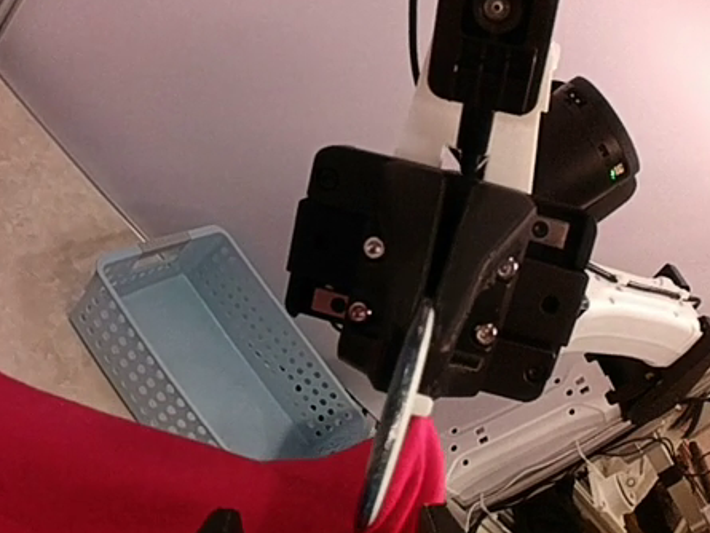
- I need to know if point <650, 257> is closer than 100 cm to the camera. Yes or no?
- Yes.
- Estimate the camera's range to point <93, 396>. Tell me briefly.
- The camera depth at point <93, 396> is 46.1 cm.
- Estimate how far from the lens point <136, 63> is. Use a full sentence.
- From the viewpoint of this photo, point <136, 63> is 62.8 cm away.
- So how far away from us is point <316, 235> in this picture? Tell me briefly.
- Point <316, 235> has a depth from the camera of 18.6 cm.
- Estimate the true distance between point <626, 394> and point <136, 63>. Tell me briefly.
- Point <626, 394> and point <136, 63> are 65.7 cm apart.
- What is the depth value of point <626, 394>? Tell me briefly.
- From the lens, point <626, 394> is about 45.2 cm away.
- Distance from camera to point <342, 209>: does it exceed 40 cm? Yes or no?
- No.
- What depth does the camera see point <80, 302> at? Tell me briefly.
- In camera coordinates, point <80, 302> has a depth of 47.5 cm.
